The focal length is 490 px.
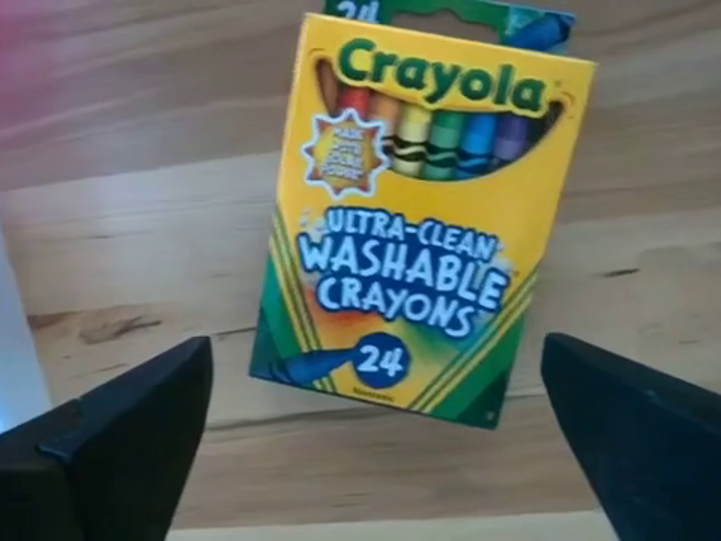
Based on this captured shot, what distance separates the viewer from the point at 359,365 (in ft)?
0.424

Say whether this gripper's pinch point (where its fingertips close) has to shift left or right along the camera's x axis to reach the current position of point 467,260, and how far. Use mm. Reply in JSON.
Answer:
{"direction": "right", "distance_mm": 22}

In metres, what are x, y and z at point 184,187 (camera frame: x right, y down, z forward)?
(-0.058, -0.027, 0.158)

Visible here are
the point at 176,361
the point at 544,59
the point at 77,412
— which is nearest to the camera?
the point at 77,412

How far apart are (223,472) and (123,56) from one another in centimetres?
14.7

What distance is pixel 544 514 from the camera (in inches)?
6.97

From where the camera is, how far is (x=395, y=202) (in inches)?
4.84

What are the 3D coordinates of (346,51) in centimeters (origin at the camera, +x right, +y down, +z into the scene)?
(-0.4, -5.3, 11.9)

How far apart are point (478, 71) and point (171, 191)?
3.99 inches

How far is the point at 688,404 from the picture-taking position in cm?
7.3

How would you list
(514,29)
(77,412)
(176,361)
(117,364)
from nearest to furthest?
(77,412) < (176,361) < (514,29) < (117,364)

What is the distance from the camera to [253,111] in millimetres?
153

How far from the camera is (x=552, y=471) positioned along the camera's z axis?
174mm

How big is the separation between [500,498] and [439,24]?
16.0 centimetres

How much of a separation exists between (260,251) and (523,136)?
0.287ft

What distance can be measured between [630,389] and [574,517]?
12.3 cm

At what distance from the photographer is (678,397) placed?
76 millimetres

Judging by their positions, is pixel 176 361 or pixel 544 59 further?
pixel 544 59

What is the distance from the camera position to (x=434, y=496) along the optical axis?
6.96 inches

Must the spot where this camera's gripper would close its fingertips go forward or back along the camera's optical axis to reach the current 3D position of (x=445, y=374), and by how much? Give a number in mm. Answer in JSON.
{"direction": "forward", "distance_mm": 19}

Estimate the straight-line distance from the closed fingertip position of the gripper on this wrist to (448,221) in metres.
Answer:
0.038

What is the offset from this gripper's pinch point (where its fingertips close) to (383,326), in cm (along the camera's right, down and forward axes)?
(0.1, -0.4, 1.8)

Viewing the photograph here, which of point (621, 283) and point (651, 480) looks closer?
point (651, 480)

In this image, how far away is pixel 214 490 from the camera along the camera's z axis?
0.589 feet

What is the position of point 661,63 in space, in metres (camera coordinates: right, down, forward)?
(0.088, -0.061, 0.147)

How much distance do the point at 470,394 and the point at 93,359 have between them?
0.433 ft

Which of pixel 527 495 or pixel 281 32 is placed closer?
pixel 281 32
